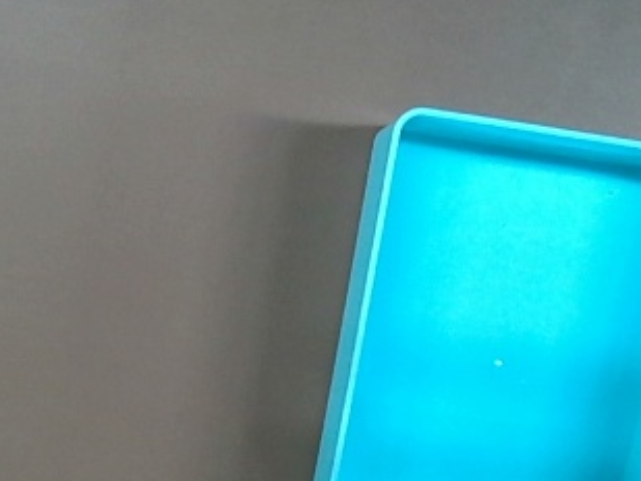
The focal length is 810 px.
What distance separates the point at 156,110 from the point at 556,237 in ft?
0.923

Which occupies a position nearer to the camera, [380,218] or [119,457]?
[380,218]

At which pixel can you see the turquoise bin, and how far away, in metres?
[559, 397], 0.580 metres

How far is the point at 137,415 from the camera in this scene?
548 millimetres

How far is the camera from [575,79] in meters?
0.550

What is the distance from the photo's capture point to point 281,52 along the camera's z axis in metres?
0.523

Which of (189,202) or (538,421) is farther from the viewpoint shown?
(538,421)

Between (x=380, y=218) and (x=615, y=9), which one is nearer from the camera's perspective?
(x=380, y=218)

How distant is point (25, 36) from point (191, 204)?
151 mm

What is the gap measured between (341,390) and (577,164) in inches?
8.71

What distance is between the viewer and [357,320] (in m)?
0.463

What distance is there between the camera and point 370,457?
570mm

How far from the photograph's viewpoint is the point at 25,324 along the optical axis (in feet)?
1.734

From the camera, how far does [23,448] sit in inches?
21.31

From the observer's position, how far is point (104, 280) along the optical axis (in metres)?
0.531

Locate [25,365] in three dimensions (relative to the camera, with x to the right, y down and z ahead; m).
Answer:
(-0.203, 0.087, 0.533)

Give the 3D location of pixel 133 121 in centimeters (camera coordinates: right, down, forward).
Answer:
(-12.2, -7.8, 51.8)
